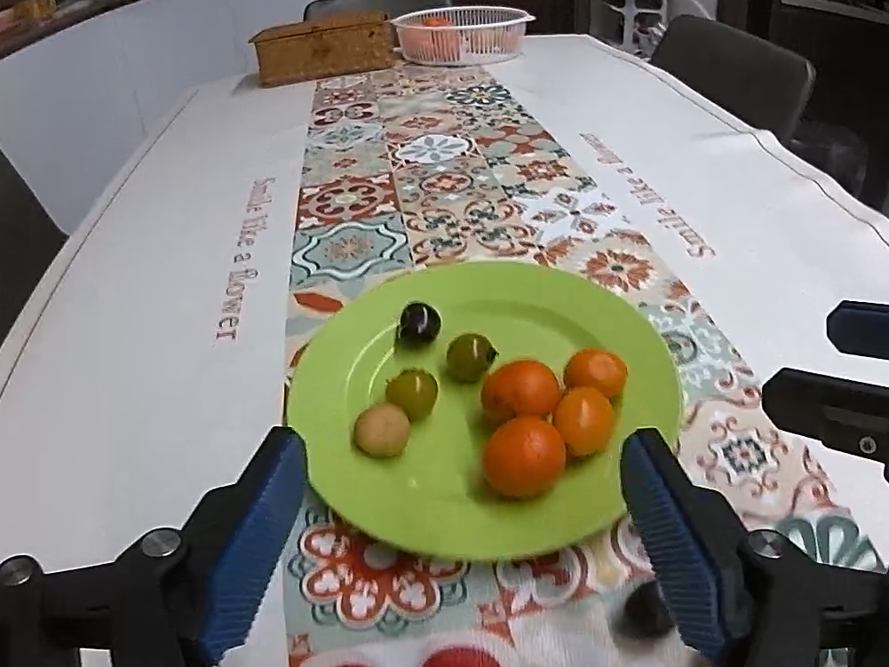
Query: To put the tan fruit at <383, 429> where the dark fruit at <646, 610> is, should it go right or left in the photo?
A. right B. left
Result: A
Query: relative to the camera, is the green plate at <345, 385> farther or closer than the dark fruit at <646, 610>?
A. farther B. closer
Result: A
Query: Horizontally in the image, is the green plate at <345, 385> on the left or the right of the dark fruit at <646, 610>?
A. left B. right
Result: A
